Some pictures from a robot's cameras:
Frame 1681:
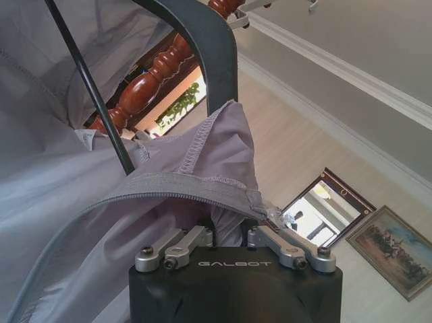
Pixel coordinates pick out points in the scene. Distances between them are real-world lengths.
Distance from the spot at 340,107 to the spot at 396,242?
Approx. 5.6 ft
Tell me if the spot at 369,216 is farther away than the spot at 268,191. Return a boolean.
False
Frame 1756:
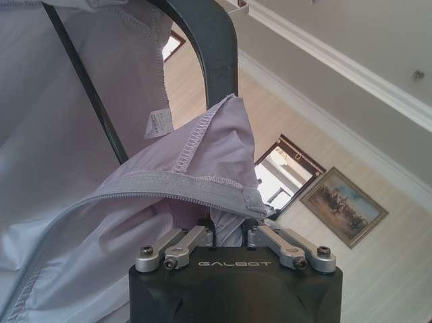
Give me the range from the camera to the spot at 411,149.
Approx. 8.9 ft
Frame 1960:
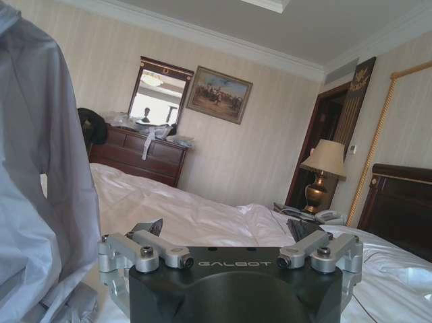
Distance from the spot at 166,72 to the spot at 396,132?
Approx. 9.2 ft
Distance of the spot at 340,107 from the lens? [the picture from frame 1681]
Approx. 11.0 ft
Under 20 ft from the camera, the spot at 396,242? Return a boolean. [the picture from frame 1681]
True
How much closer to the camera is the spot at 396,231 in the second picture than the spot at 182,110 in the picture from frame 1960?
2.3 ft
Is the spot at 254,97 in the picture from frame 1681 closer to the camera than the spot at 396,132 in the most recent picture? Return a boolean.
False
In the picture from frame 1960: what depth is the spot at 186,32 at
Approx. 12.1 ft
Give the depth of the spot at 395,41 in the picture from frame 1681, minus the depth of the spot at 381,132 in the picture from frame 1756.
-2.8 ft
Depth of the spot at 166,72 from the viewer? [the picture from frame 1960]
Approx. 12.0 ft
